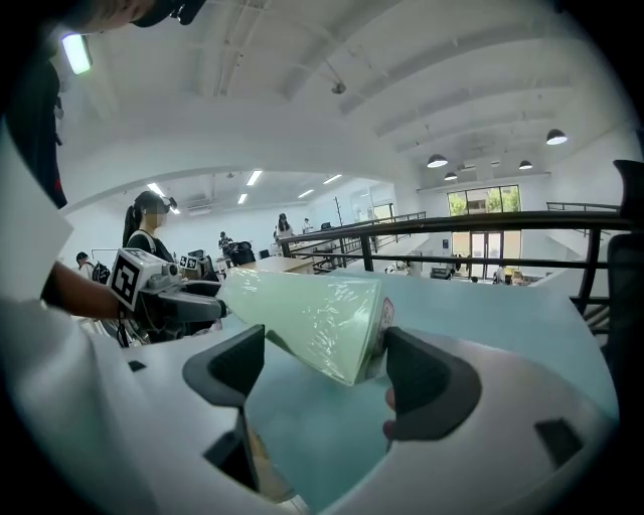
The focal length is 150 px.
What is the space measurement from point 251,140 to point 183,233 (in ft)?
18.558

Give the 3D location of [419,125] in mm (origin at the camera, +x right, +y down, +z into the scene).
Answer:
(2862, -3734, 3156)

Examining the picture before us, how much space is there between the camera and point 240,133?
179.9 cm

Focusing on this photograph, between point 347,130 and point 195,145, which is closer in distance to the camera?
point 195,145

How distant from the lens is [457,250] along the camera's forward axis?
6306 millimetres

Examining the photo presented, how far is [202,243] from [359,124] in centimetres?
721.0

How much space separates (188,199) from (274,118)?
5442 millimetres

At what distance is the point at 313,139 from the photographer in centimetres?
264.3

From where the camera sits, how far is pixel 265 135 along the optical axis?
6.705 ft

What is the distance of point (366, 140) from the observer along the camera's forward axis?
368.2 cm

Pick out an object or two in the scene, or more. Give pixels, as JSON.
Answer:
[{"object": "box", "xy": [311, 311]}]

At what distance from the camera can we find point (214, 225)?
18.956ft

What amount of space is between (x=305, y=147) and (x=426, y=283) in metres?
3.007

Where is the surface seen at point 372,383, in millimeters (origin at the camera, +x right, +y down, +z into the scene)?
(105, 265, 242)

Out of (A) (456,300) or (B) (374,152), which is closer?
(A) (456,300)

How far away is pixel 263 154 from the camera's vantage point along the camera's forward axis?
2072 millimetres

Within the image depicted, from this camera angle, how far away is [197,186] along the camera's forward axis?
4.391 m

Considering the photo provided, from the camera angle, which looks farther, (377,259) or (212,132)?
(212,132)
